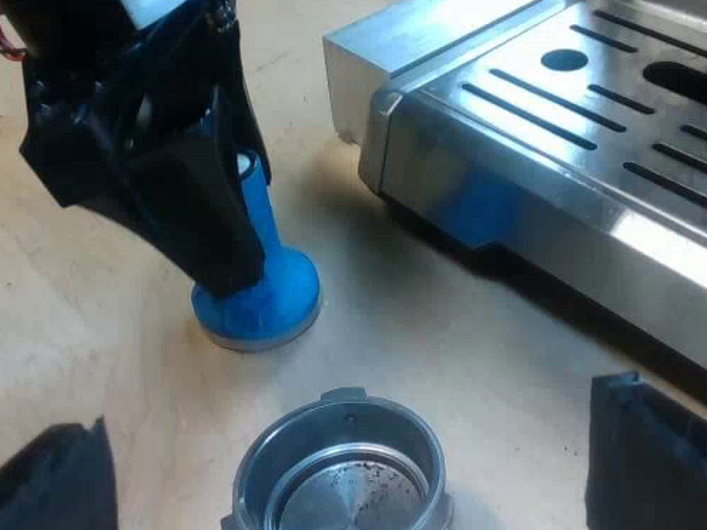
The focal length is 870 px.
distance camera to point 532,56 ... 14 in
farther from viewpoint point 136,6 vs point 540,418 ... point 540,418
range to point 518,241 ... 12 in
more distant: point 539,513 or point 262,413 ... point 262,413
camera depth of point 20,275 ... 15 in
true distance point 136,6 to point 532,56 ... 7 in
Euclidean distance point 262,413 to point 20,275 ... 6 in
